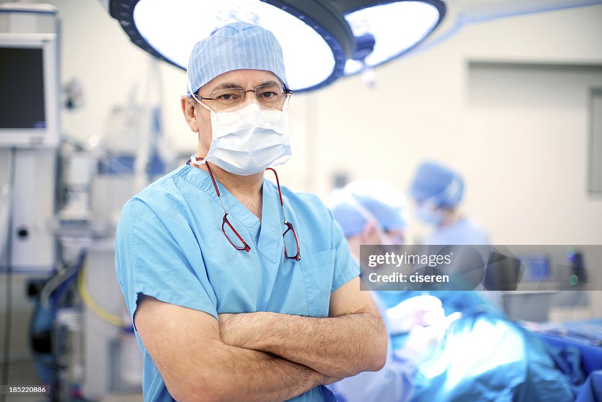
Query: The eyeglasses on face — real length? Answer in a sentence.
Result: Physically, the eyeglasses on face is about 0.6 feet in length.
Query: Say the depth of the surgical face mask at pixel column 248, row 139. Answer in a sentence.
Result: In camera coordinates, the surgical face mask at pixel column 248, row 139 has a depth of 4.1 feet.
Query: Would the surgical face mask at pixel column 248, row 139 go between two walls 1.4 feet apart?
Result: Yes.
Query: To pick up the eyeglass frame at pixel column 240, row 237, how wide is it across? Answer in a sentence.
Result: Edge to edge, the eyeglass frame at pixel column 240, row 237 spans 0.5 feet.
